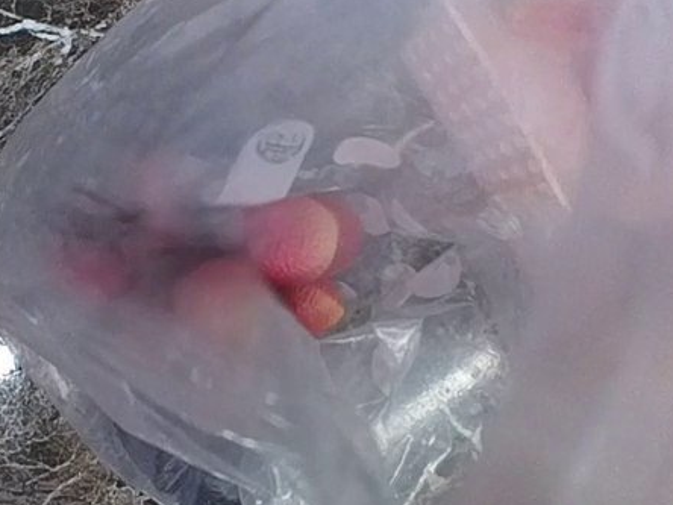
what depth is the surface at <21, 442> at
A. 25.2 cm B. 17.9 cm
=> A
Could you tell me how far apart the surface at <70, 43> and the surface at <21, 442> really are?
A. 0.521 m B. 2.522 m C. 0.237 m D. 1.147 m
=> C
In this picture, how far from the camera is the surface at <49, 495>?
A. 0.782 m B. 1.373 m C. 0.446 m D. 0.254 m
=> D
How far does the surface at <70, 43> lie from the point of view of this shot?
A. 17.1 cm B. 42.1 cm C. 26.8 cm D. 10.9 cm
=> C
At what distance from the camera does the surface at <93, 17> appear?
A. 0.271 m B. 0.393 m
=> A
